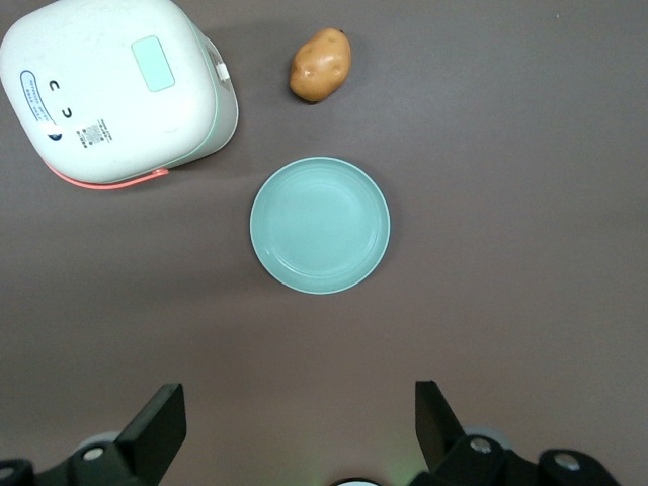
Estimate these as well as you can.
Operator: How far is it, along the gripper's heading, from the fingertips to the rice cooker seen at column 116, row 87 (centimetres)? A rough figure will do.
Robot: 22 centimetres forward.
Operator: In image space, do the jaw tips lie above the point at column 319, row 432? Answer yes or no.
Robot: Yes.
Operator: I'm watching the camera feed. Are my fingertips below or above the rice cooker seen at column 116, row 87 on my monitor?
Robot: In the picture, the fingertips are below the rice cooker seen at column 116, row 87.
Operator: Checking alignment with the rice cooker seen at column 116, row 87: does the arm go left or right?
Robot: Hmm, left.
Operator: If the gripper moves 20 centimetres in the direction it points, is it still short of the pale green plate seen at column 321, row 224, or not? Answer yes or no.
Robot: Yes
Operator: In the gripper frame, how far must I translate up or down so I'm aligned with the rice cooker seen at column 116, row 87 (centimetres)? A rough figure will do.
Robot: The up/down offset of the rice cooker seen at column 116, row 87 from the tool axis, in gripper coordinates, is 17 centimetres up.
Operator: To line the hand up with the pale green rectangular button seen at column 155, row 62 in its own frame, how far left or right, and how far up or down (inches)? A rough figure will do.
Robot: To line the gripper up with the pale green rectangular button seen at column 155, row 62 in its own frame, it should move 6 inches left and 8 inches up.
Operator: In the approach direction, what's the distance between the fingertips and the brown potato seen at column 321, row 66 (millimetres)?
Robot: 349 millimetres more.
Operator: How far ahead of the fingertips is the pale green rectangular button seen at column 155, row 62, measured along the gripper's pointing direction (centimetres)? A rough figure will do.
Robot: The pale green rectangular button seen at column 155, row 62: 22 centimetres.
